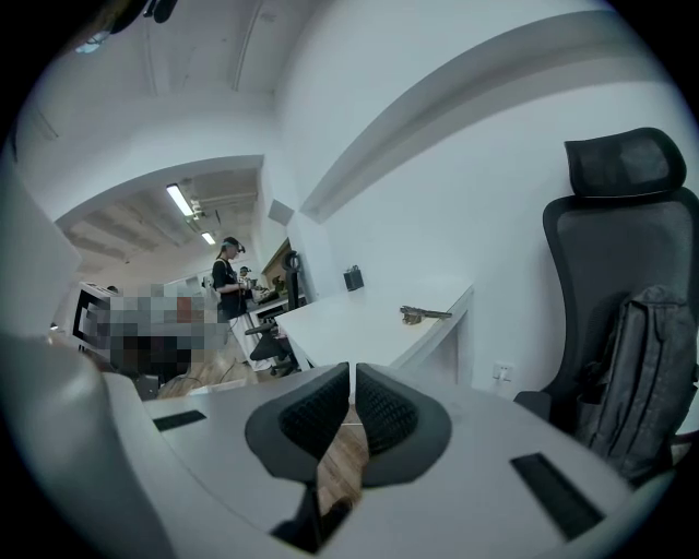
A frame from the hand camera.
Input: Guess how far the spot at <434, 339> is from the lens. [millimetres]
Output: 414 mm
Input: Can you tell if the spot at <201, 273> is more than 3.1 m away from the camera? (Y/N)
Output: Y
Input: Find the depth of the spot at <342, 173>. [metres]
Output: 0.948 m
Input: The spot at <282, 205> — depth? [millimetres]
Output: 1347 mm
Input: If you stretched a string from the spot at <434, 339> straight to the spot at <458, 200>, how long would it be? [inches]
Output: 20.9 in
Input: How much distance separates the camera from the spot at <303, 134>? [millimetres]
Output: 981 mm
